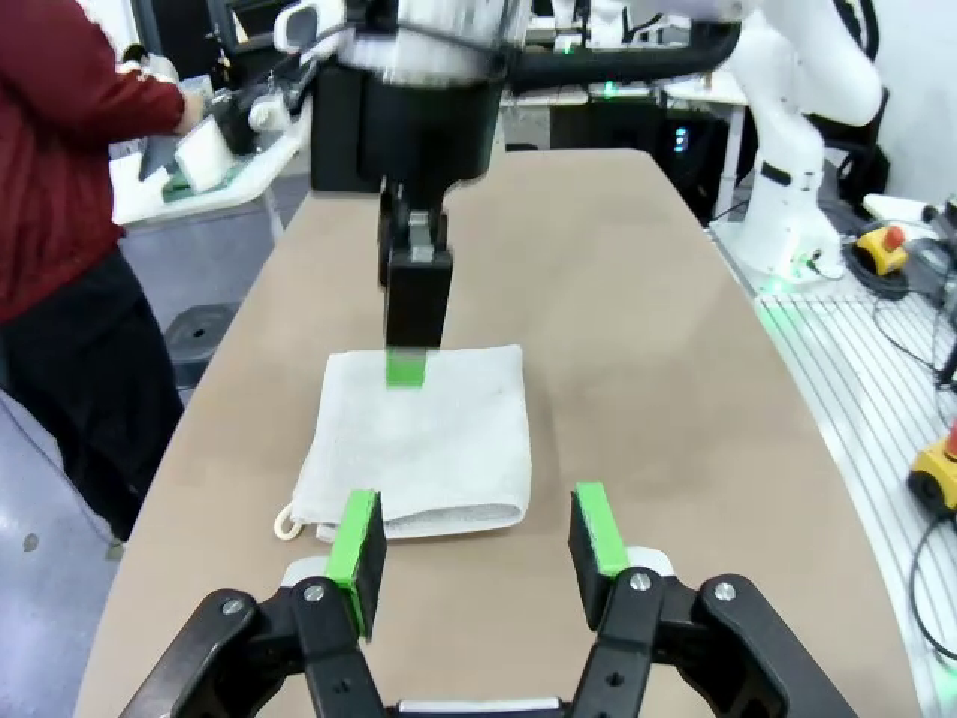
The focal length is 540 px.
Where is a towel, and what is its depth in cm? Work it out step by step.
Pixel: (443, 448)
Opposite edges: (310, 448), (528, 439)
Size in pixels = √((528 − 310)² + (448 − 439)²) = 218 px
True size ≈ 18.3 cm
Distance = focal length × true size ÷ size in pixels = 540 × 18.3 ÷ 218 = 45.3 cm
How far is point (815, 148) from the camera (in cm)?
67.4
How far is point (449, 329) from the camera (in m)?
0.548
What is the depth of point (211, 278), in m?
2.476
